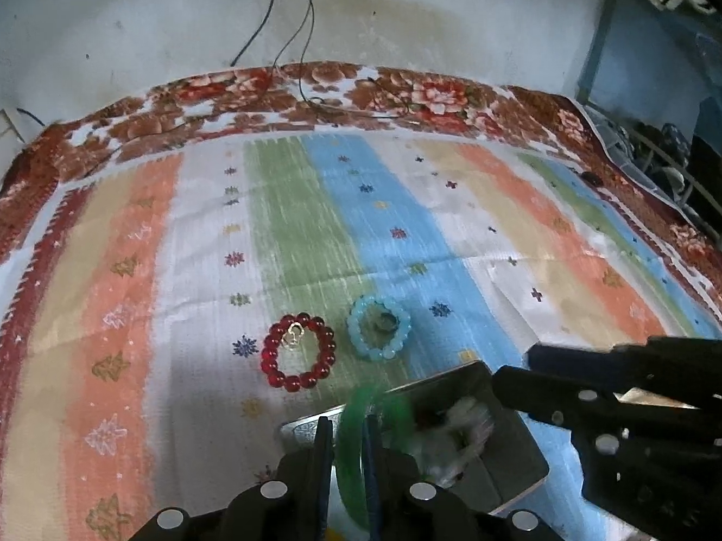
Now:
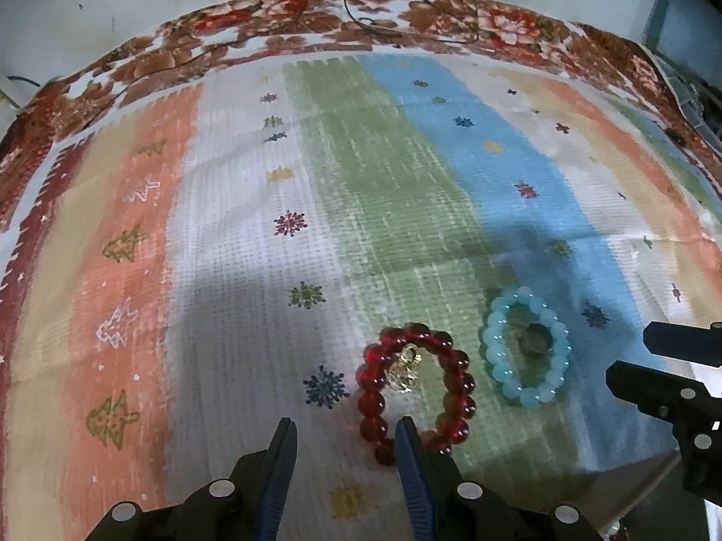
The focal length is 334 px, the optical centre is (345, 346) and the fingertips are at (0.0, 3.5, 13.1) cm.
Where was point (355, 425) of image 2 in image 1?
[259, 366]
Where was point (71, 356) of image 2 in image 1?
[82, 333]
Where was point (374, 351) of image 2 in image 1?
[275, 328]
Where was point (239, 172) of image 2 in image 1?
[205, 225]
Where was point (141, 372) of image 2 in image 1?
[135, 340]
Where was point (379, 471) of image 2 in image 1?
[272, 391]
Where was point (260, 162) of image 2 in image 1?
[220, 219]
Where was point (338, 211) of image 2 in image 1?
[264, 252]
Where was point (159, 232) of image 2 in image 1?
[150, 260]
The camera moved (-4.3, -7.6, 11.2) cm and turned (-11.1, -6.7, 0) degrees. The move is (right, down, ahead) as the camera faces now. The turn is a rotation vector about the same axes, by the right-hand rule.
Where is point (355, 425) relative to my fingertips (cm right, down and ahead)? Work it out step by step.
Match in image 1: (259, 366)
Lens distortion: small
With the camera's turn undone = (259, 366) rotated by (11.1, 6.7, 0) degrees = (299, 301)
Shift in y = 301 - 425 = -124 px
Pixels from centre = 301 - 346 = -45 px
Depth = (focal length * move down - pixels from centre * move ahead) / shift = (334 * (-7.6) - (-45) * 11.2) / (-124) = (-2538.4 - (-504)) / (-124) = -2034.4 / (-124) = 16.4 cm
Right of the camera = (x - centre x) * depth / focal length = (355 - 345) * 16.4 / 334 = 0.5 cm
Down from the camera = (y - centre y) * depth / focal length = (425 - 346) * 16.4 / 334 = 3.9 cm
From the fingertips = (right, down, depth) - fingertips = (0.5, 3.9, 16.4) - (0.0, 3.5, 13.1) = (0.5, 0.4, 3.3) cm
Between the fingers? no
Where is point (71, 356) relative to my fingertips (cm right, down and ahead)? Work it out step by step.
Match in image 1: (82, 333)
Lens distortion: too large to triangulate
Estimated depth ≈ 17.9 cm
Right of the camera ≈ -19.6 cm
Down from the camera ≈ 0.7 cm
From the fingertips = (right, down, depth) - fingertips = (-19.6, 0.7, 17.9) - (0.0, 3.5, 13.1) = (-19.6, -2.8, 4.8) cm
Between the fingers? no
